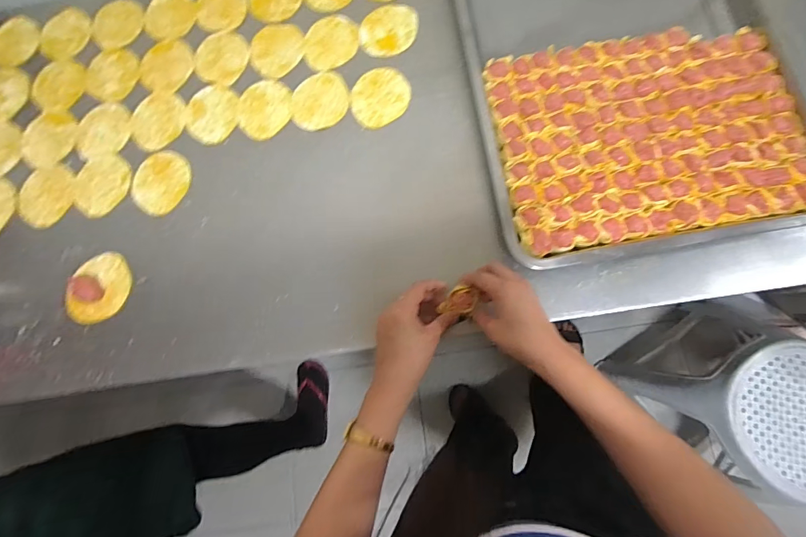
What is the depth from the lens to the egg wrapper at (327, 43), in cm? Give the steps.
Opposite edges: (331, 15), (331, 70)
Real span across the view ≈ 8.1 cm
Apparent span = 70 - 15 = 55 px
Focal length ≈ 410 px
Depth = focal length × real span / apparent span = 410 × 8.1 / 55 = 60.4 cm
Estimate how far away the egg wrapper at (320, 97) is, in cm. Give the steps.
Opposite edges: (321, 72), (321, 130)
Real span across the view ≈ 8.3 cm
Apparent span = 130 - 72 = 58 px
Depth = focal length × real span / apparent span = 410 × 8.3 / 58 = 58.7 cm
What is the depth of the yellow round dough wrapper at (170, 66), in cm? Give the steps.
Opposite edges: (140, 66), (194, 66)
Real span across the view ≈ 8.1 cm
Apparent span = 194 - 140 = 54 px
Depth = focal length × real span / apparent span = 410 × 8.1 / 54 = 61.5 cm
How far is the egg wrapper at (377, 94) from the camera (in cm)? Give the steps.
Opposite edges: (379, 67), (379, 128)
Real span across the view ≈ 8.6 cm
Apparent span = 128 - 67 = 61 px
Depth = focal length × real span / apparent span = 410 × 8.6 / 61 = 57.8 cm
